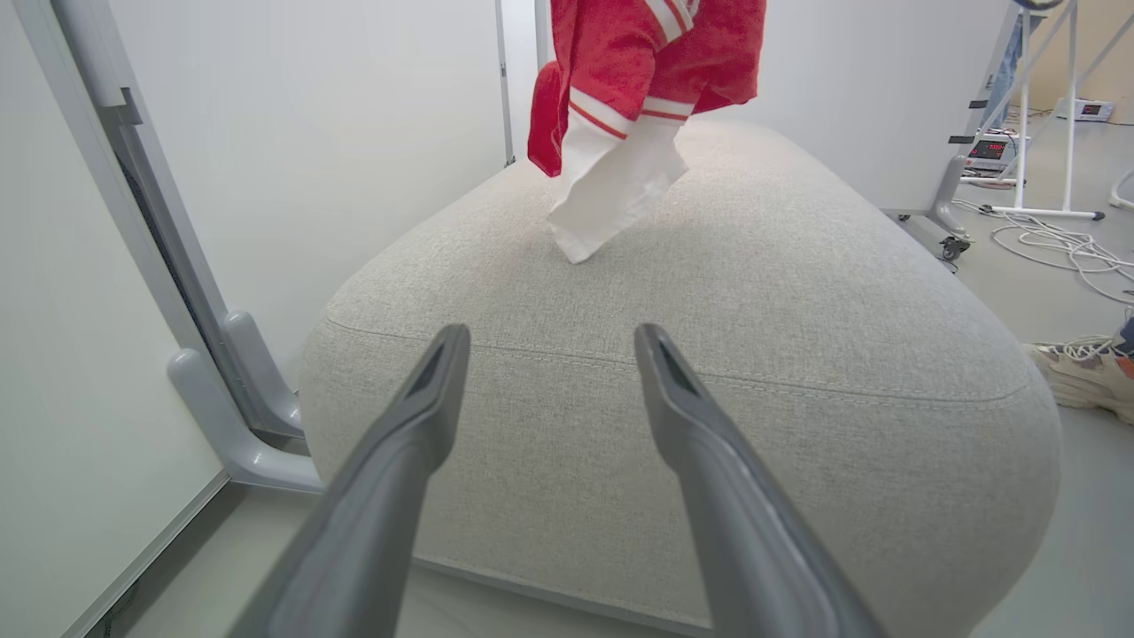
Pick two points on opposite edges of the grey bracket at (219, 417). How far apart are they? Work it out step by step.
True size ≈ 19.9 cm
Opposite edges: (167, 367), (291, 488)
Apparent size = √((291 - 167)² + (488 - 367)²) = 173 px
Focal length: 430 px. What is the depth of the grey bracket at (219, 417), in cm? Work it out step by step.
Depth = focal length · true size / apparent size = 430 · 19.9 / 173 = 49.5 cm
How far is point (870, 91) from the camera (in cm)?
111.7
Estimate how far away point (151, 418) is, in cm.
43.7
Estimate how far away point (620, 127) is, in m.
0.241
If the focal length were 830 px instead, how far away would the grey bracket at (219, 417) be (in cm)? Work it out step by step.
Depth = focal length · true size / apparent size = 830 · 19.9 / 173 = 95.5 cm
